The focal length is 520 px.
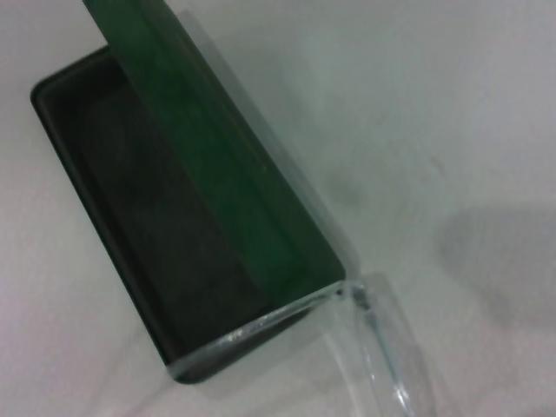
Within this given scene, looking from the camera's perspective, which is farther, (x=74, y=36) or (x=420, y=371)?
(x=74, y=36)

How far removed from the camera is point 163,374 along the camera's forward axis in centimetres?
22.5

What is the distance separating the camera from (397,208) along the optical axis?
0.24 metres

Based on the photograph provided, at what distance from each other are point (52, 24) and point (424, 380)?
10.23 inches

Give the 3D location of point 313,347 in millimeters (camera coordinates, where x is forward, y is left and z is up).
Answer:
(225, -12, -59)

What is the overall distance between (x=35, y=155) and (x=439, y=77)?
0.20m

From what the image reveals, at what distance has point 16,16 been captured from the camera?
0.29m

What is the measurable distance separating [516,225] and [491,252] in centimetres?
1.8

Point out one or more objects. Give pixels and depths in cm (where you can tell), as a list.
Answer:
- case [165, 242]: 24.0 cm
- glasses [381, 347]

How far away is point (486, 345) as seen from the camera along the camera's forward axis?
0.722 feet

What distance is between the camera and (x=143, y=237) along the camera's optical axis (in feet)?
0.79

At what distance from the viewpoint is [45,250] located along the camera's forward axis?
0.25 meters

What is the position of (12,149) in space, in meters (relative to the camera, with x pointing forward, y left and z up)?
(0.265, 0.135, 0.030)

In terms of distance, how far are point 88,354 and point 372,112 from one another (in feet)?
0.56

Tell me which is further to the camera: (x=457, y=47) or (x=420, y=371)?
(x=457, y=47)

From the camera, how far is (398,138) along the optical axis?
0.25 metres

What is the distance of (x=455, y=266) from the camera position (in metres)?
0.23
